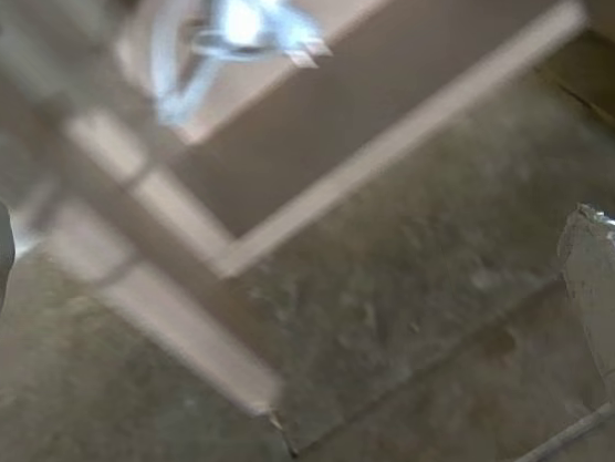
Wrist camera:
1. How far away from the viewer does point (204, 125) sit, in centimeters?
51.9 centimeters
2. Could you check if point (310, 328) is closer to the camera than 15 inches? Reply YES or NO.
NO
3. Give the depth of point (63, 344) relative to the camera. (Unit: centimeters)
67.9 centimeters
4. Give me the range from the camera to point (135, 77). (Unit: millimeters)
485 millimeters
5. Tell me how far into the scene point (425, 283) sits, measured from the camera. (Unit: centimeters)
50.4 centimeters
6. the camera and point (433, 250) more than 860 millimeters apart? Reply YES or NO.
NO
